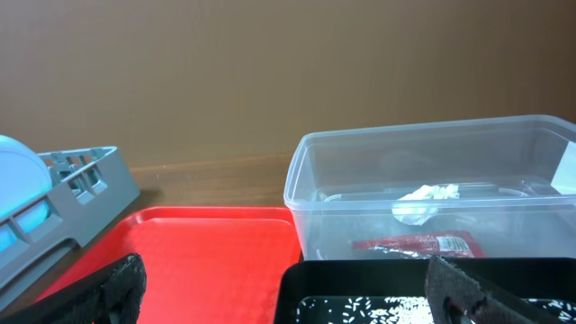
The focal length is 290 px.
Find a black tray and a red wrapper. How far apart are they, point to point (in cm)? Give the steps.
Black tray: at (535, 278), depth ≈ 25.6 cm
Red wrapper: at (448, 243), depth ≈ 26.4 cm
Offset in the image plane ≈ 7.8 cm
Depth offset = 26.4 − 25.6 = 0.8 cm
Total distance = √(offset in the image plane² + depth offset²) = √(7.8² + 0.8²) = 7.8 cm
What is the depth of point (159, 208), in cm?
48.0
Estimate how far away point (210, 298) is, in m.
0.32
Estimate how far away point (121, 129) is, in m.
0.67
